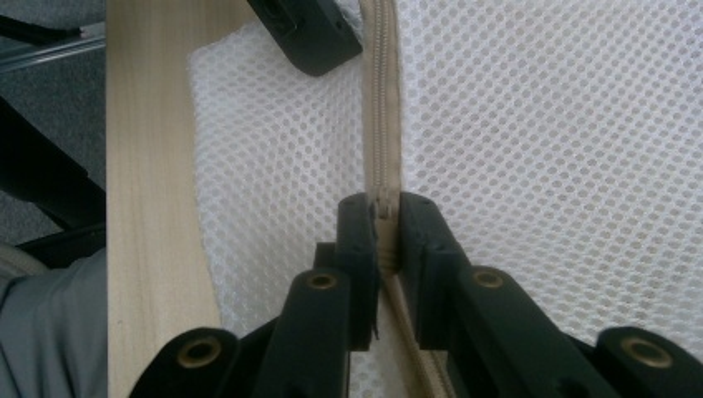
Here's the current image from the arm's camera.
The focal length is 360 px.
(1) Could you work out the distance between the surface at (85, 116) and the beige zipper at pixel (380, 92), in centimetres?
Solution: 114.2 cm
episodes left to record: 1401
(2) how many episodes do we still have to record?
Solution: 1401 episodes
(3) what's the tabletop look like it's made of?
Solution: Light wood or wood-look
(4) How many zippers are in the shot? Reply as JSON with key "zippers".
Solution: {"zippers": 1}
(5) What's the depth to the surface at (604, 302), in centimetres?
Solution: 9.5 cm
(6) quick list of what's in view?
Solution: White mesh fabric, beige zipper, black gripper parts, table edge, someone's grey clothing, carpet
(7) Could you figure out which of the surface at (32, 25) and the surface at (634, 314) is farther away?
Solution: the surface at (32, 25)
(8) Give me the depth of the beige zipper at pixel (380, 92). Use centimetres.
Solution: 10.2 cm
